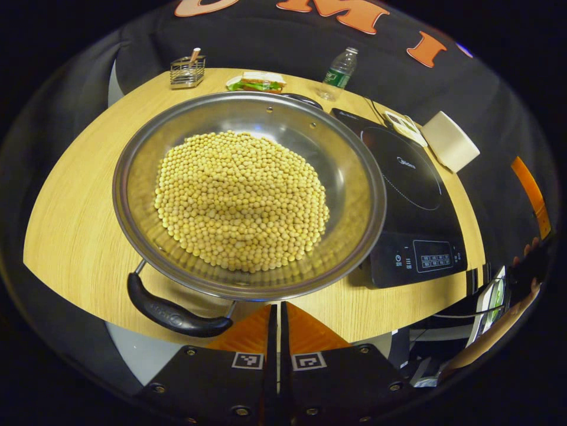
Q: need distance pixel (370, 301) to pixel (322, 328)
Answer in cm. Answer in a sentence.
A: I'd say 10.9 cm.
Q: Does the round steel pot seen at (357, 171) sit beyond the 30 cm mark from the camera?
A: no
Q: what depth is pixel (283, 157) at
Answer in cm. Tell me briefly.
A: 21.6 cm or so.
Q: What is the direct line distance between the round steel pot seen at (357, 171) and pixel (283, 157), in cm? Tell me briefly.
A: About 8.7 cm.
Q: Give the 3D distance separating pixel (300, 259) and pixel (309, 142). Answer in cm. Tell me briefly.
A: Approximately 16.0 cm.
Q: I'd like the distance from the camera to pixel (264, 341). Answer in cm. Answer in a sentence.
A: The camera is 7.9 cm from pixel (264, 341).
Q: the depth at pixel (300, 259), in cm? Tell me briefly.
A: About 15.8 cm.
